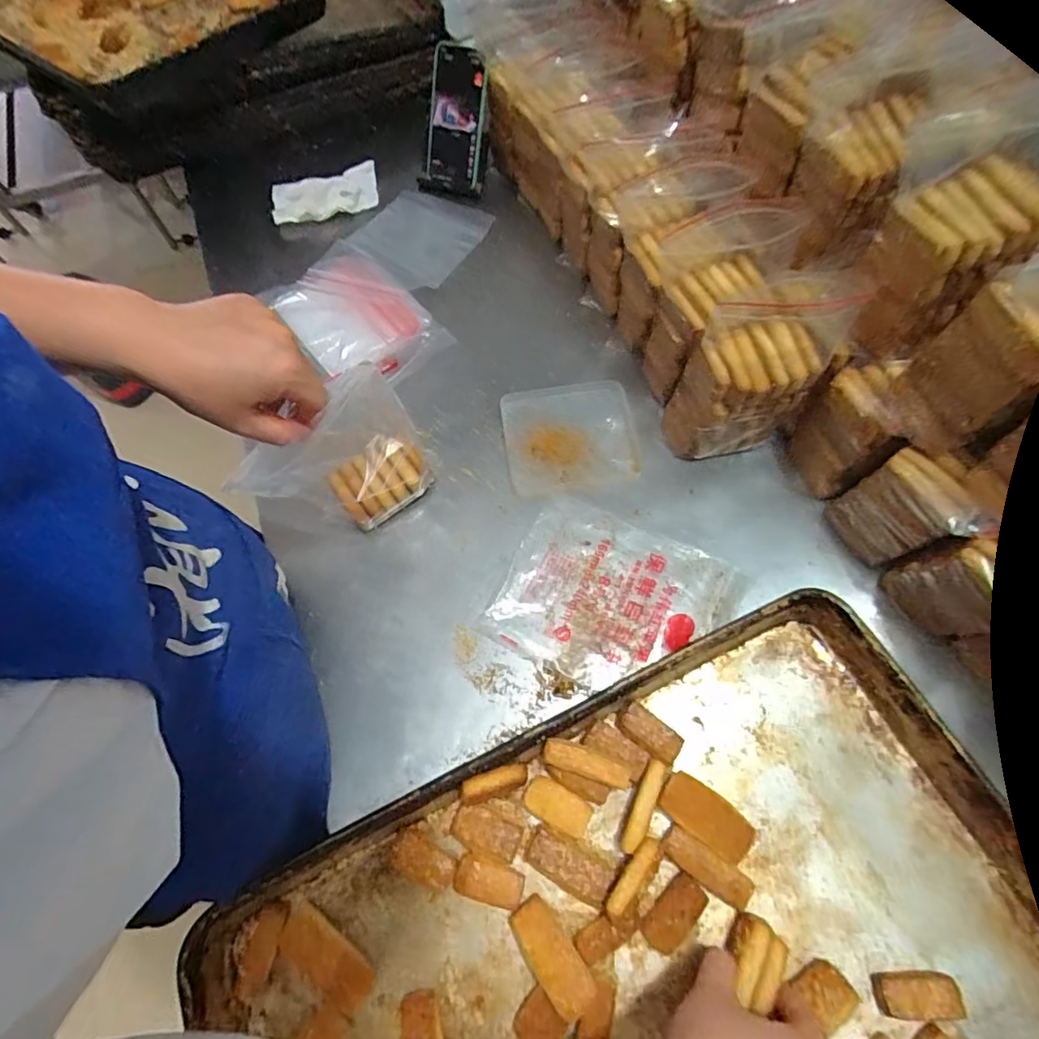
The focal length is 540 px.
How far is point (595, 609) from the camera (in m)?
0.526
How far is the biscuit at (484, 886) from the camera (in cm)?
43.4
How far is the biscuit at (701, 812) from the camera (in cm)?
43.8
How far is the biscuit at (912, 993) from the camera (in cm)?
38.7
